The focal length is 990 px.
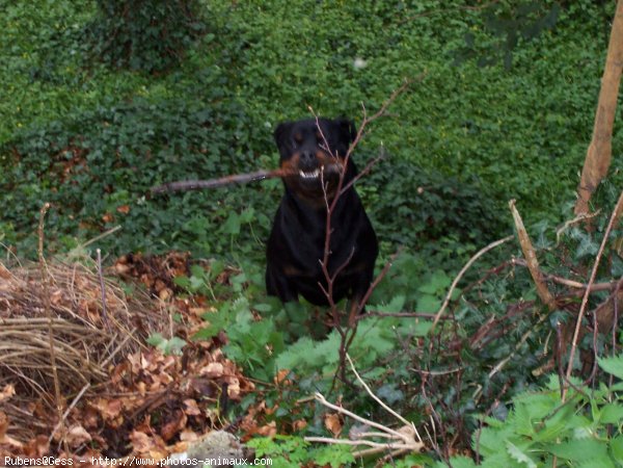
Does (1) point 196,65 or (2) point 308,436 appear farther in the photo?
(1) point 196,65

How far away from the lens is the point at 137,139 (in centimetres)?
867

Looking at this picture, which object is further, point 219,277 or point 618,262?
point 219,277

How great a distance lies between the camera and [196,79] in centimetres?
1028

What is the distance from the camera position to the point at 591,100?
34.4 feet

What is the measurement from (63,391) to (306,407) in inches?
42.9

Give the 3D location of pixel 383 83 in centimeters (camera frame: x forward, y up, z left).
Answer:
(1061, 160, -77)

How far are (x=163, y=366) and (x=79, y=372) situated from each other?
434 mm

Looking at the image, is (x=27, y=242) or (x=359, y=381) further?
(x=27, y=242)

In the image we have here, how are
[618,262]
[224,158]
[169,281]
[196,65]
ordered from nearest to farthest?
[618,262], [169,281], [224,158], [196,65]

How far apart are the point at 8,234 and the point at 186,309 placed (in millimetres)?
2276

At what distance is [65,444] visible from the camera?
150 inches

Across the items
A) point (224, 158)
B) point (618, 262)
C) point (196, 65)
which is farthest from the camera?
point (196, 65)

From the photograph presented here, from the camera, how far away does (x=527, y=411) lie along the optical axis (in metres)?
3.03

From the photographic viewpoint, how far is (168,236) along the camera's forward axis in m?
7.40

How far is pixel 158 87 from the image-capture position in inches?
398

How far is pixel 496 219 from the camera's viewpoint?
8.16 m

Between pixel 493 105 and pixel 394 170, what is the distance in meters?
2.27

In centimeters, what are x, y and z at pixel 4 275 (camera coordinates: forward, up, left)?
(504, -21, 156)

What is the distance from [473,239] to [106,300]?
146 inches

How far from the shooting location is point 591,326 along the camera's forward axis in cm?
380

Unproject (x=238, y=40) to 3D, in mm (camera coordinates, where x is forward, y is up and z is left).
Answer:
(10961, 2138, 808)

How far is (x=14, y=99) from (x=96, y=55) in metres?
1.15
